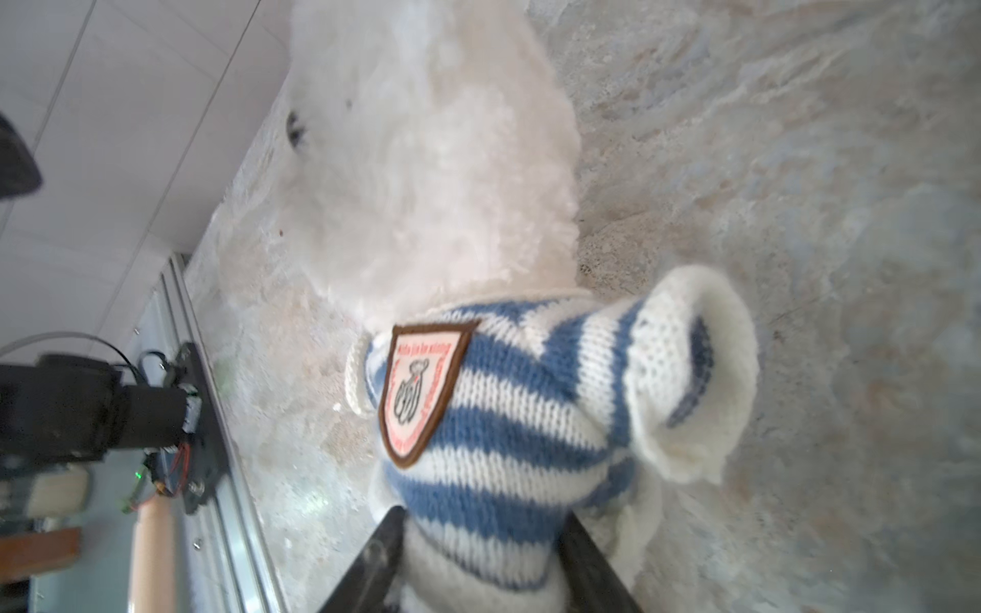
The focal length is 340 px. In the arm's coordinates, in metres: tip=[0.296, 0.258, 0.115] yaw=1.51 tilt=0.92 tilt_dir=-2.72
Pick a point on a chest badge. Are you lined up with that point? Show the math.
Chest badge: at (420, 392)
Spot straight below the gripper: (468, 527)
Error right in the picture ≈ -0.001 m
Error up in the picture ≈ 0.031 m
Picture right, in the arm's axes = (cos(yaw), sin(yaw)) = (cos(1.51), sin(1.51)) = (0.061, 0.998)
Picture up, in the arm's axes = (-sin(yaw), cos(yaw)) = (-0.998, 0.061)
Move = error right · picture right + error up · picture up = -0.001 · (0.061, 0.998) + 0.031 · (-0.998, 0.061) = (-0.031, 0.001) m
New position = tip + move = (0.296, 0.258) + (-0.031, 0.001) = (0.265, 0.259) m
Length of the move = √((-0.031)² + 0.001²) = 0.031 m
Lined up (within 0.02 m)? 0.031 ≥ 0.02, so no
